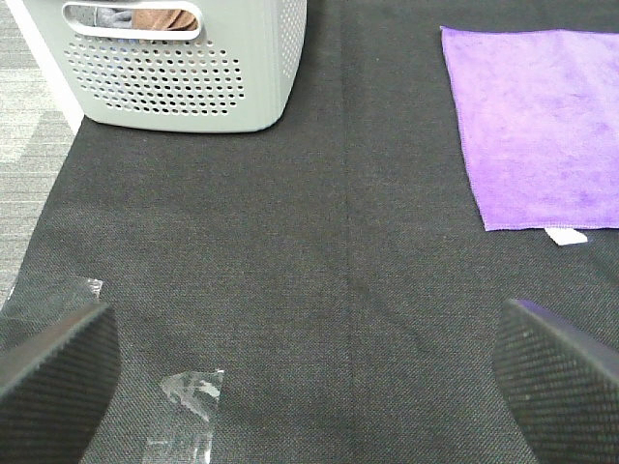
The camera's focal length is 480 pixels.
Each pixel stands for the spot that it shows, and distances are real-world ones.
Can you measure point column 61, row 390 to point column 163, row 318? Looks like 25.7 centimeters.
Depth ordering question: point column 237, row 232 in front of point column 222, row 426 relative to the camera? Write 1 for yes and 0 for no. 0
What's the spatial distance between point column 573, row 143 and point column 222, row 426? That's roughly 38.3 centimeters.
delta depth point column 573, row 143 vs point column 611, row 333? Roughly 11.2 centimeters.
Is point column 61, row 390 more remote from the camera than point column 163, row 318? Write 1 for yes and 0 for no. 0
